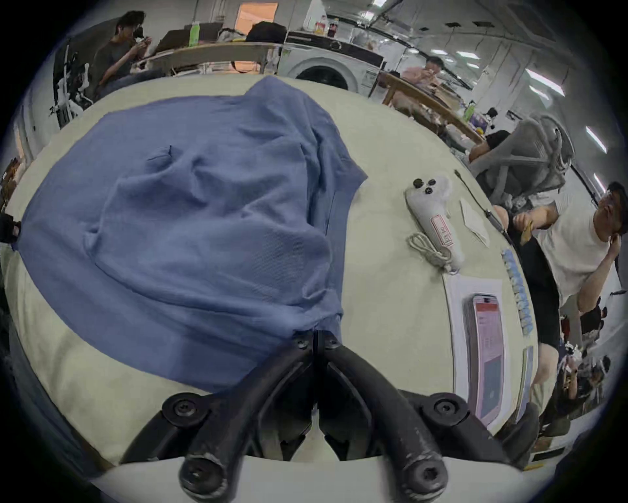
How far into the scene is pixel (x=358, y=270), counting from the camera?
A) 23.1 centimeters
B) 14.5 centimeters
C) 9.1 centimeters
B)
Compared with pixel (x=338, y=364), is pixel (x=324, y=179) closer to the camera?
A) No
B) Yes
A)
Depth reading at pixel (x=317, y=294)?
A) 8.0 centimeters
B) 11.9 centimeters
B)
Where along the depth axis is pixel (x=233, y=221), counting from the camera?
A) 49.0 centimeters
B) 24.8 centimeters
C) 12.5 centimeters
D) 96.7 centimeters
C)
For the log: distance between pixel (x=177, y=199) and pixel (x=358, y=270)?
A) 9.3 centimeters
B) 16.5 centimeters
B)
